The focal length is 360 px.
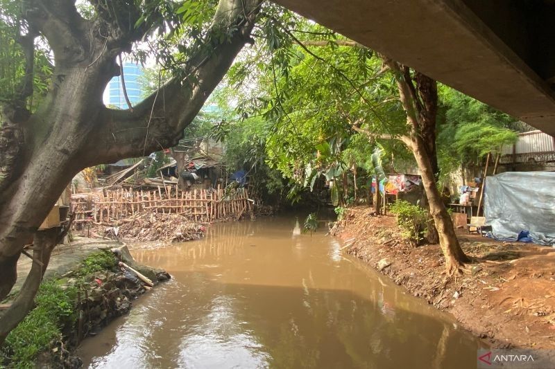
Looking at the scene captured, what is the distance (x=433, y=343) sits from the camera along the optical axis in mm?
6133

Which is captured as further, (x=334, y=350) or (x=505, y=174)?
(x=505, y=174)

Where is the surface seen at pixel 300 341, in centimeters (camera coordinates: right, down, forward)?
(40, 277, 631)

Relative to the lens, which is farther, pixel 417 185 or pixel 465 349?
pixel 417 185

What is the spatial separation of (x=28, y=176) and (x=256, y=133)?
14807mm

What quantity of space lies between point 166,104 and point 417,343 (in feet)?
18.6

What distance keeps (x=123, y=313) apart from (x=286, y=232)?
10.3 meters

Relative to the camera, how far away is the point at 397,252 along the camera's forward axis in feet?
33.3

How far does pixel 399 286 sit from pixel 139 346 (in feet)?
19.7

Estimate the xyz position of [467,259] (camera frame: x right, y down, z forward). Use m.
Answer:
(4.16, 1.66, 7.89)

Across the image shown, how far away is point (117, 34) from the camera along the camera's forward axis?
9.59 feet

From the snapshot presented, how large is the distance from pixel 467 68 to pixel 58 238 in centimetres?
347

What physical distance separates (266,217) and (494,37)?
20.7 meters

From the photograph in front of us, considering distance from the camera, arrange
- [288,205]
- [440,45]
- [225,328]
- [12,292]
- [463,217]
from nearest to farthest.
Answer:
[440,45], [12,292], [225,328], [463,217], [288,205]

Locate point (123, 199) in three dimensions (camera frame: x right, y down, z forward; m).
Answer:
(-6.85, 0.65, 15.95)

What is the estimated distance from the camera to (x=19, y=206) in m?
2.64

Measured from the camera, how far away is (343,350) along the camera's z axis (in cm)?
600

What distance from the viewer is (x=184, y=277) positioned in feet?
33.2

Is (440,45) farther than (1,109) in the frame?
No

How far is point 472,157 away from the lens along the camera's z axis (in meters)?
12.5

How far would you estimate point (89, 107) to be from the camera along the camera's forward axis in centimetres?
280

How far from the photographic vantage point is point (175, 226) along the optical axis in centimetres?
1543

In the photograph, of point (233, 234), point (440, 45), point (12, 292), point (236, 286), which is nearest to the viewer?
point (440, 45)
